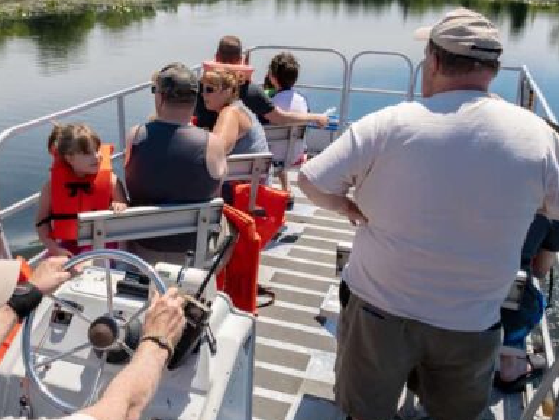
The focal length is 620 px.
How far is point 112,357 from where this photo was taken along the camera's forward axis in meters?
1.84

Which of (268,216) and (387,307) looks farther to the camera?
(268,216)

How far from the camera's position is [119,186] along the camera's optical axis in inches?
132

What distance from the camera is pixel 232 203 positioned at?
419 cm

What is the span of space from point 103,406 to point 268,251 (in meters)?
3.81

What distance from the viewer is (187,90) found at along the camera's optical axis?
9.75 feet

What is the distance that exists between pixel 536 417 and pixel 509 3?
166 ft

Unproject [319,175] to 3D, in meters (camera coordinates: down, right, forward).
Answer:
(-0.11, 0.12, 1.99)

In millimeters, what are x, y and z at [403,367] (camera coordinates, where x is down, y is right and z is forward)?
(515, 403, 2119)

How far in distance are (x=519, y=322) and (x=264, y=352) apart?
1453mm

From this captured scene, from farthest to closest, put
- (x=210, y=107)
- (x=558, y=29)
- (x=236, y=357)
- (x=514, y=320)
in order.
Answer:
(x=558, y=29) > (x=210, y=107) > (x=514, y=320) > (x=236, y=357)

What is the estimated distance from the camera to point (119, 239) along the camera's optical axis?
298 centimetres

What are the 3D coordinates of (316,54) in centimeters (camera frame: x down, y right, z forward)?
(-488, 114, 1952)

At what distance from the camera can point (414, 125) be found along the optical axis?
1.84m

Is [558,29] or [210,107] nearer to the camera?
[210,107]

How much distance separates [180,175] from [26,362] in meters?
1.44

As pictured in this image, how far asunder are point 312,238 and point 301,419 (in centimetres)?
244

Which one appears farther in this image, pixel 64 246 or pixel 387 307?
pixel 64 246

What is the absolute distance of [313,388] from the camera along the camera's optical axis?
133 inches

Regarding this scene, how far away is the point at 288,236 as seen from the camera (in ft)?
17.8

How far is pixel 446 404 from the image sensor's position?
7.15 feet

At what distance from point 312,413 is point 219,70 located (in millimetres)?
2184

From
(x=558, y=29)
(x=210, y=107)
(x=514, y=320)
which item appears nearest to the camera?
(x=514, y=320)
